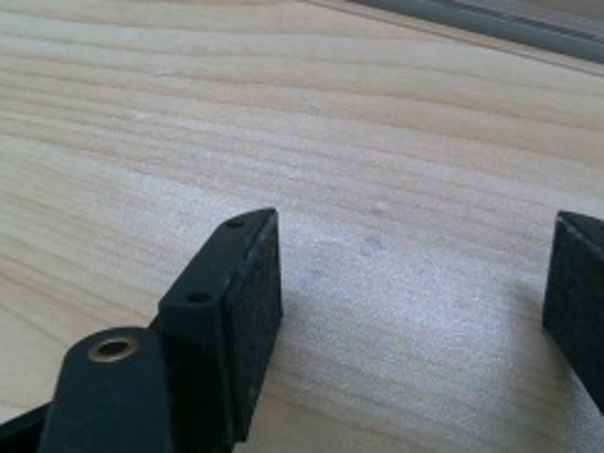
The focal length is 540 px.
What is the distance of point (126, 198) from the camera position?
0.416 ft

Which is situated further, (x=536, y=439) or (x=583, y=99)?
(x=583, y=99)

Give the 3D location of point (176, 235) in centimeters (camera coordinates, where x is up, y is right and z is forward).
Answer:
(-0.2, -2.7, 12.1)

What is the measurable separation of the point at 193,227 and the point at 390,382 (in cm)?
5.4

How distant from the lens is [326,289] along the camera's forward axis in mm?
110

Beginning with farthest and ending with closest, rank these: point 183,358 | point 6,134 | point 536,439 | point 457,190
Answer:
point 6,134
point 457,190
point 536,439
point 183,358

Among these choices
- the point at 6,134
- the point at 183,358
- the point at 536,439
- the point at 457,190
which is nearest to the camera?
the point at 183,358

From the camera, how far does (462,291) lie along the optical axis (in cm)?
10.6

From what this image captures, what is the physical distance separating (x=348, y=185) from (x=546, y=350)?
0.180 ft

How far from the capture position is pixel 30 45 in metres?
0.16

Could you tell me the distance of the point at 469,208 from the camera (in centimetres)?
11.6

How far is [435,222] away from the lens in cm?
11.5

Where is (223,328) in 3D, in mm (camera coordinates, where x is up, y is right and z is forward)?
(-12, -9, 67)

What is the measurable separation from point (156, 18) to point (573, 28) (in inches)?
4.57

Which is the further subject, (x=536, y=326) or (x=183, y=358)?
(x=536, y=326)

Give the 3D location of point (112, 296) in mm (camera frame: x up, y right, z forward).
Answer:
(-14, -38, 115)

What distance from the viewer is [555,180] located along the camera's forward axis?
11.7cm

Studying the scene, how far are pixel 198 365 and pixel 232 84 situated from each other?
9.2cm

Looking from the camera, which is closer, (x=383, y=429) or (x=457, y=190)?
(x=383, y=429)

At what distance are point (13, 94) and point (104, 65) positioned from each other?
23 millimetres

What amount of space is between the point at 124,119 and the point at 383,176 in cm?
6.6

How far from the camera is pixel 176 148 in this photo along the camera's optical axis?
0.436 feet

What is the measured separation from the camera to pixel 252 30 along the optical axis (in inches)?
5.98
